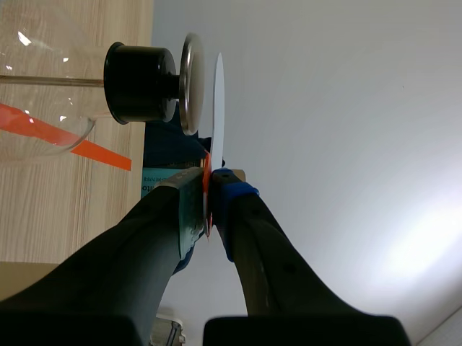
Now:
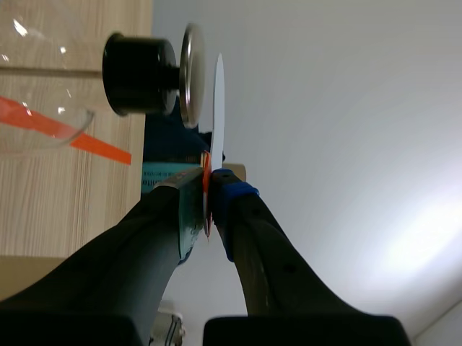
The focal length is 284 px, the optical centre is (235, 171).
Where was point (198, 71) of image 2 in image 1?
[197, 79]
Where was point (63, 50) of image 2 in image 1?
[65, 59]
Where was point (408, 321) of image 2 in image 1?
[410, 326]
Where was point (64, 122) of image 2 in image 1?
[65, 130]
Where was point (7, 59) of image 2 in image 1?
[10, 68]
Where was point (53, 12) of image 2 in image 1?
[54, 22]
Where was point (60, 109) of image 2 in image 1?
[61, 117]
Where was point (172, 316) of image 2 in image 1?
[171, 322]
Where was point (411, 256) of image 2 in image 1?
[411, 261]
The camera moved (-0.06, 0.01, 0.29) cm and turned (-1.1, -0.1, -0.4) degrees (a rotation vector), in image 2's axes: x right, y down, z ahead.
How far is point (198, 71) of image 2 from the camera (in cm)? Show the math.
In image 1: (197, 79)
Lens distortion: small
Without the rotation = (197, 79) rotated by (1.1, 0.1, 0.4) degrees = (198, 73)
Disparity in y = 73 − 71 = 2 px, too small to triangulate
Depth by eye ≈ 14.3 cm
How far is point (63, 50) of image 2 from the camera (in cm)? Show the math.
In image 1: (65, 59)
Lens distortion: small
Without the rotation = (65, 59) rotated by (1.1, 0.1, 0.4) degrees = (65, 52)
Disparity in x = 65 − 63 = 2 px, too small to triangulate
Depth by eye ≈ 27.8 cm
